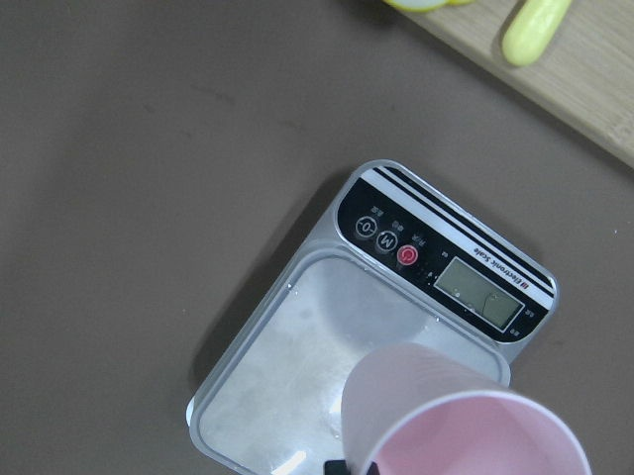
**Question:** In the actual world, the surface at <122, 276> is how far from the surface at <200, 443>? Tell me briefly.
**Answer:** roughly 10.9 cm

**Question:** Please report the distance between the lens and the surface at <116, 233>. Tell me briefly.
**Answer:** 27.2 cm.

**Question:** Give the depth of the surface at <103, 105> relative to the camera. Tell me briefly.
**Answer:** 25.4 cm or so.

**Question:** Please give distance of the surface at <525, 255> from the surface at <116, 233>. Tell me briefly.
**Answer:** I'd say 23.9 cm.

